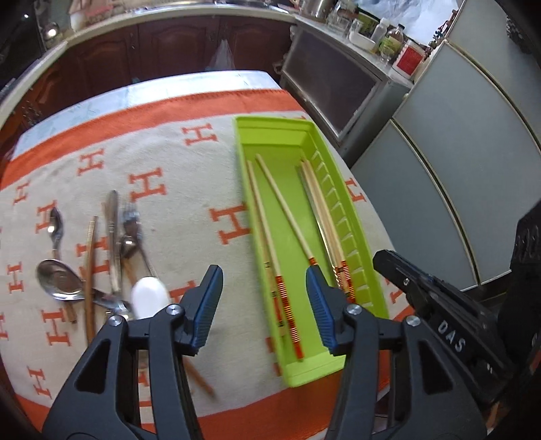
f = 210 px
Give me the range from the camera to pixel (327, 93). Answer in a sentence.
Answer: The camera's distance to pixel (327, 93) comes out to 695 mm.
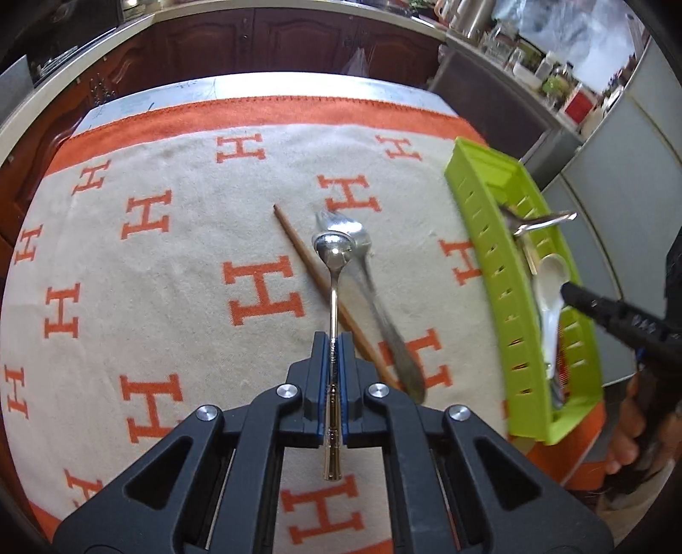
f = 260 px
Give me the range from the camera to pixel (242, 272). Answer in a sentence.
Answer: The camera's distance to pixel (242, 272) comes out to 166 mm.
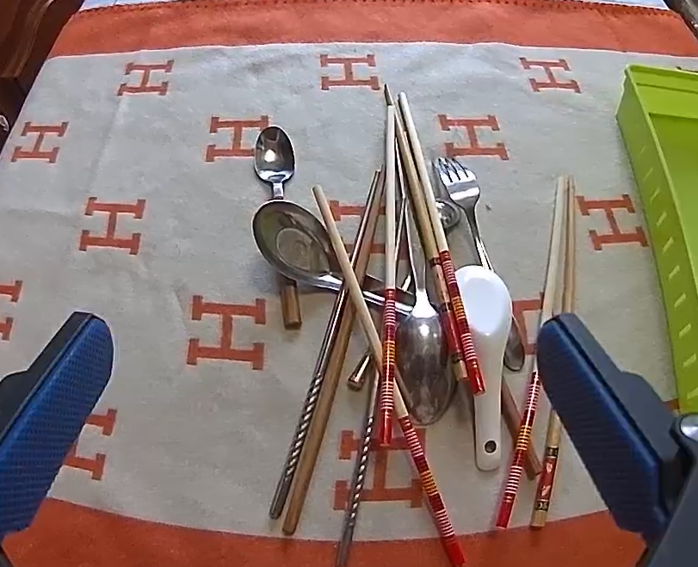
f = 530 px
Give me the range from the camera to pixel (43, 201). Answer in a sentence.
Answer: The camera's distance to pixel (43, 201) comes out to 344 mm.
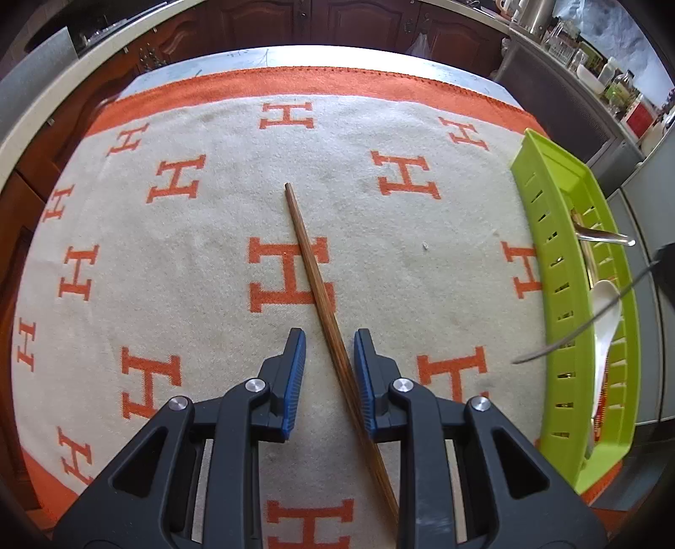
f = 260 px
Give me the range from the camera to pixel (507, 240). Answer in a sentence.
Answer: The camera's distance to pixel (507, 240) comes out to 163 mm.
